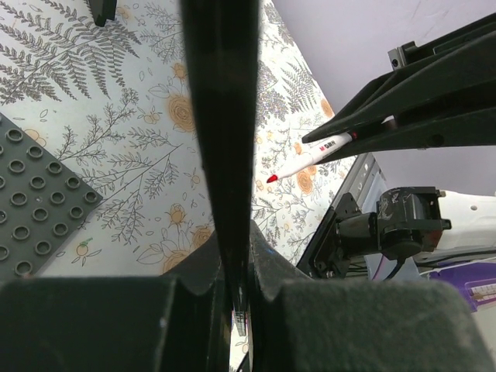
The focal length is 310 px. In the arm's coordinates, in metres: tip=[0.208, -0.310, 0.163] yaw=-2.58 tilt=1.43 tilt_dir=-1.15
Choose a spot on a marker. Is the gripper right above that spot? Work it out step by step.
Marker: pixel (335, 142)
Going straight down, the gripper lands at: (117, 271)
Gap right in the picture ≈ 0.061 m
Gap up in the picture ≈ 0.067 m
Picture right, in the arm's axes = (cos(yaw), sin(yaw)) = (cos(-2.58), sin(-2.58)) = (-0.846, -0.533)
Picture up, in the arm's axes = (-sin(yaw), cos(yaw)) = (0.533, -0.846)
Move = gap right · picture right + gap up · picture up = 0.061 · (-0.846, -0.533) + 0.067 · (0.533, -0.846) = (-0.016, -0.089) m
Target = tip + move = (0.208, -0.310) + (-0.016, -0.089) = (0.192, -0.399) m
Length of the move = √((-0.016)² + (-0.089)²) = 0.090 m
Lined up (within 0.02 m)? 0.090 ≥ 0.02, so no
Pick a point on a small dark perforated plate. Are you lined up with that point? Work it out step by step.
Small dark perforated plate: pixel (45, 201)
Going straight down, the gripper lands at: (117, 271)
Gap right in the picture ≈ -0.065 m
Gap up in the picture ≈ 0.036 m
Picture right, in the arm's axes = (cos(yaw), sin(yaw)) = (cos(-2.58), sin(-2.58)) = (-0.846, -0.533)
Picture up, in the arm's axes = (-sin(yaw), cos(yaw)) = (0.533, -0.846)
Move = gap right · picture right + gap up · picture up = -0.065 · (-0.846, -0.533) + 0.036 · (0.533, -0.846) = (0.074, 0.004) m
Target = tip + move = (0.208, -0.310) + (0.074, 0.004) = (0.282, -0.306) m
Length of the move = √(0.074² + 0.004²) = 0.074 m
Lined up (within 0.02 m)? 0.074 ≥ 0.02, so no
